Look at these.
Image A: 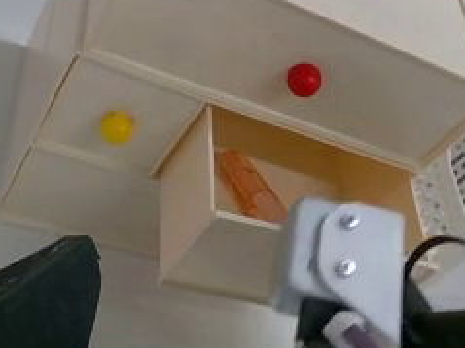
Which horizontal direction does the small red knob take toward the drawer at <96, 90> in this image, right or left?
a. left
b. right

a. left

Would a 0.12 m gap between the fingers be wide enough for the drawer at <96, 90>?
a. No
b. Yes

b. Yes

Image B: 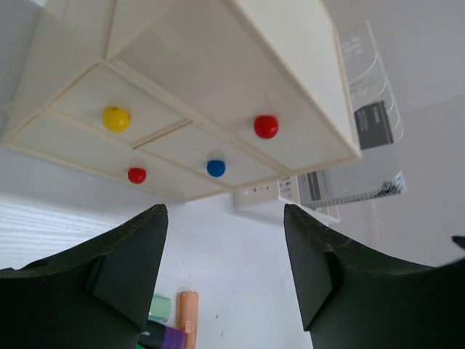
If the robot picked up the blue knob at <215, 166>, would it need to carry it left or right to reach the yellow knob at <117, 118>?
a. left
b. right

a. left

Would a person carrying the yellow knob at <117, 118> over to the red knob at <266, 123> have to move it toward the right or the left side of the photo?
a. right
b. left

a. right

